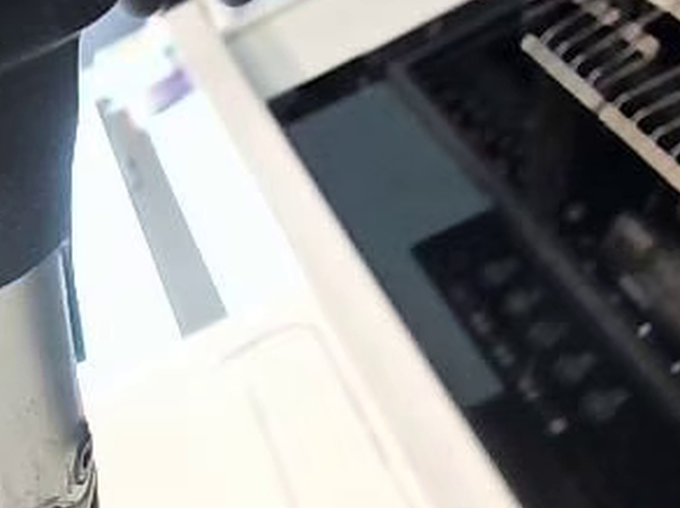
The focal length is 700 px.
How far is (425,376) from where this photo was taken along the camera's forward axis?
0.426 meters

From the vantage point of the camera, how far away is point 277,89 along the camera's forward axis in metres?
0.598

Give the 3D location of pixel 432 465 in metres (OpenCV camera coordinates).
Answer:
(0.044, 0.107, 0.403)

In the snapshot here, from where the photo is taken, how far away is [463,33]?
24.08 inches

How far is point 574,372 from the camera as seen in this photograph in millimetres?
459

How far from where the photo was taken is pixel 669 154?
538 millimetres

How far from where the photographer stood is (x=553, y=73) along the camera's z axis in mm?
581

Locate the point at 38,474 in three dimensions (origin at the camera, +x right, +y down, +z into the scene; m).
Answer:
(-0.035, 0.026, 0.080)

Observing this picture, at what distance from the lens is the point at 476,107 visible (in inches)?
22.40

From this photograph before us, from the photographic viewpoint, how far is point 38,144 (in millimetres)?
65

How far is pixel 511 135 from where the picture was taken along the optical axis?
55.2cm
